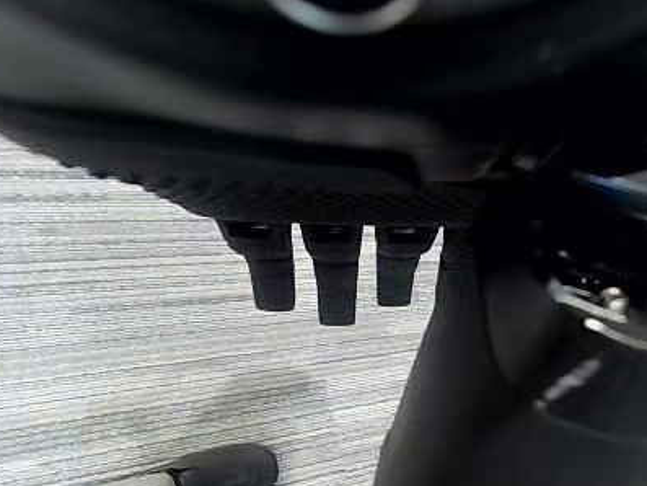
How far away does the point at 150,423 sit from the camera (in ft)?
1.755

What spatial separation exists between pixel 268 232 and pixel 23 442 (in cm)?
53.1

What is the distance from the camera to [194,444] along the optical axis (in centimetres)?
53.3

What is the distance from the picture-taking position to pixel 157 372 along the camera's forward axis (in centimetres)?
55.3

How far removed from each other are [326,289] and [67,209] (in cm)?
51.2

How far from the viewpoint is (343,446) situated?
0.557 m

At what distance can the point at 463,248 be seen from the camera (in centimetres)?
6.5

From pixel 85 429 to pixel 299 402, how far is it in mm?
218

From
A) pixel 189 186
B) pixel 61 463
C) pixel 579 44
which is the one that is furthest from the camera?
pixel 61 463

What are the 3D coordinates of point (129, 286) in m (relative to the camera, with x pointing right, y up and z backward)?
(-0.211, -0.051, -0.579)

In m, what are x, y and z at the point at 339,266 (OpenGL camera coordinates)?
(0.005, -0.007, -0.149)

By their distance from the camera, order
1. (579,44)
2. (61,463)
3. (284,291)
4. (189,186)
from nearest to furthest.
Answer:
(579,44)
(189,186)
(284,291)
(61,463)

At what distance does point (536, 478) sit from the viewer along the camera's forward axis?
0.054 metres

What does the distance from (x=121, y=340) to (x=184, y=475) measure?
0.585ft

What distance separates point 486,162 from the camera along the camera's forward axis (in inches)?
2.38

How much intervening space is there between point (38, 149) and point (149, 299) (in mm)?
536

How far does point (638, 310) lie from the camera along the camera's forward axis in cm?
5.6

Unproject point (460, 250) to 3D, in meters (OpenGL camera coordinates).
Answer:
(0.019, -0.001, -0.066)

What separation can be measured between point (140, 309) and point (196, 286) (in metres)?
0.063

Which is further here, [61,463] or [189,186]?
[61,463]

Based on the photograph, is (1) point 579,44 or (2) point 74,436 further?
(2) point 74,436

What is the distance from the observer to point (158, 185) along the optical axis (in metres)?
0.076
